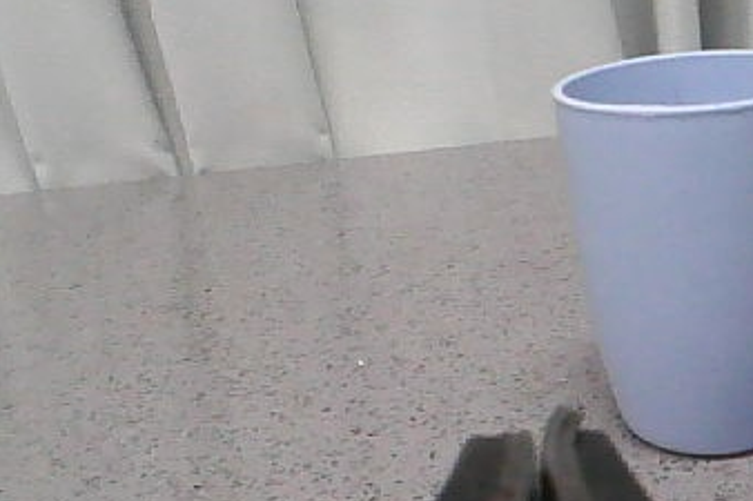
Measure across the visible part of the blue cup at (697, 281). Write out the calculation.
Physical span ≈ 12.0 cm
Endpoints: (697, 52), (697, 453)
Span in pixels = 453 - 52 = 401 px
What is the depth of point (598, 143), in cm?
27.8
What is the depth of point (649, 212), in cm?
27.7
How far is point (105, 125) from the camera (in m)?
0.66
